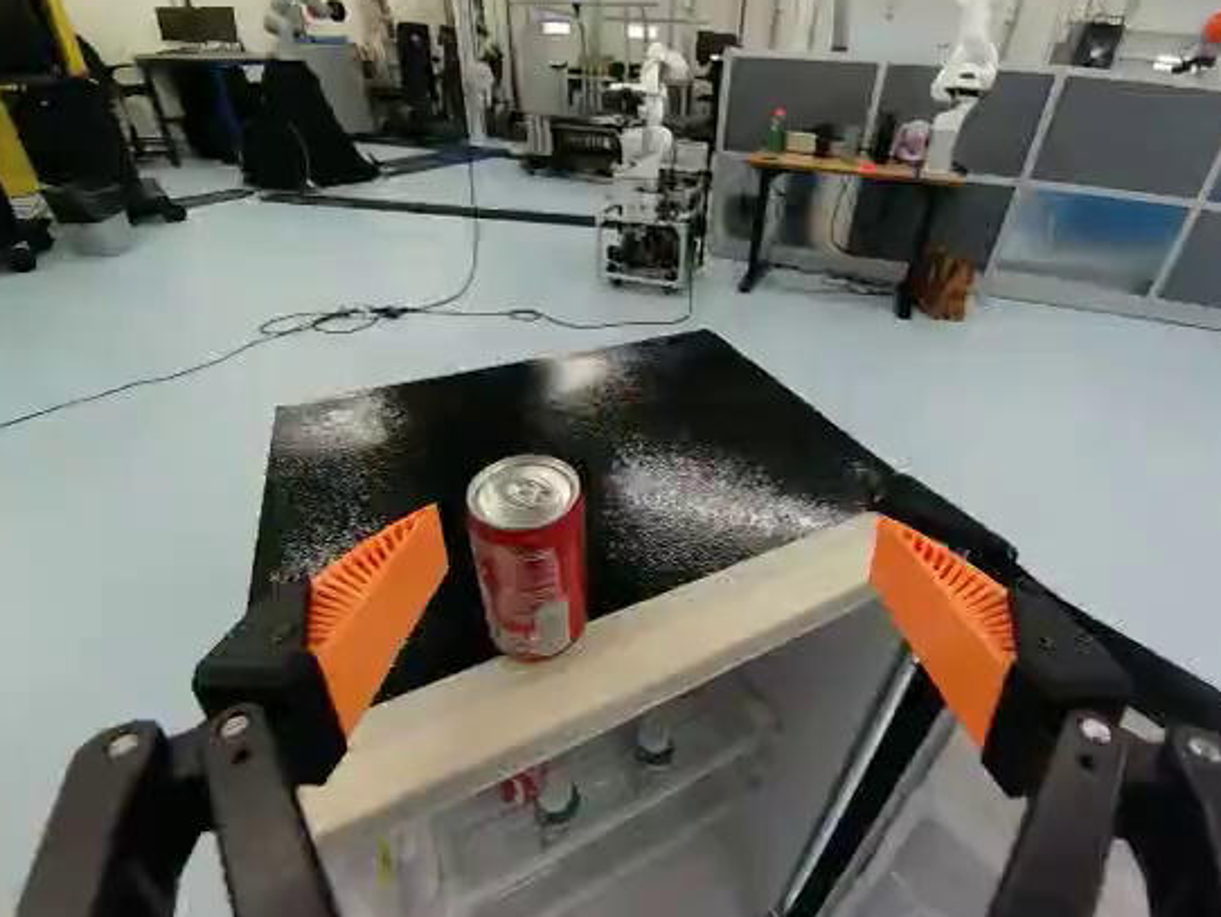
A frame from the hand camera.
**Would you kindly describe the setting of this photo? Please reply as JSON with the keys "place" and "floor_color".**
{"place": "robotics lab or workshop", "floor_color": "pale blue"}

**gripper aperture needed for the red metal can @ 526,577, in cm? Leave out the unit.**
5.4

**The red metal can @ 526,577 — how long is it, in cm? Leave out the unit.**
11.3

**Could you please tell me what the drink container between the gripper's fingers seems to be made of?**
Metal, probably aluminium

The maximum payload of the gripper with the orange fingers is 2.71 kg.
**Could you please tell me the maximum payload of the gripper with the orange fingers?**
2.71 kg

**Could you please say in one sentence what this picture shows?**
A gripper with two orange fingers is open around a red drink can on the edge of a black-topped cabinet, with robot arms and desks in the background.

